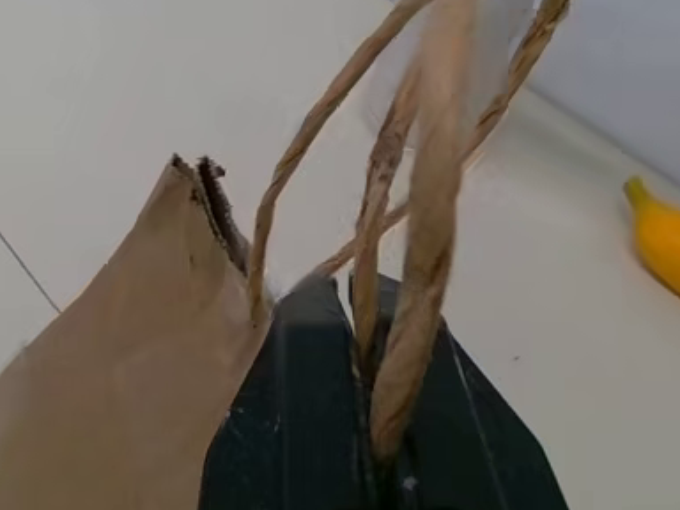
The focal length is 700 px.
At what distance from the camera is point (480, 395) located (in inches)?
2.67

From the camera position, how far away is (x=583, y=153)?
0.523 m

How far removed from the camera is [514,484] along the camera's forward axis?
62 mm

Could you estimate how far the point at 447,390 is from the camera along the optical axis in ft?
0.220

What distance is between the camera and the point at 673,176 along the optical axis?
52.7cm

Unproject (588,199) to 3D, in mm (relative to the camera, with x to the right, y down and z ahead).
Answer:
(162, -37, 475)

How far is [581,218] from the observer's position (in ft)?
1.497

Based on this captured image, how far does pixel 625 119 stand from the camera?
536 millimetres

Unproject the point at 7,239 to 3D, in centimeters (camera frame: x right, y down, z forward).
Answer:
(-15.3, -0.7, 30.9)

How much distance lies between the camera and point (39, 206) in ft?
1.078

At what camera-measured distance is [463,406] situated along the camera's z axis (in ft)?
0.217

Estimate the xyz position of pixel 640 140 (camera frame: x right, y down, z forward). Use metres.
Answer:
(0.220, -0.085, 0.536)
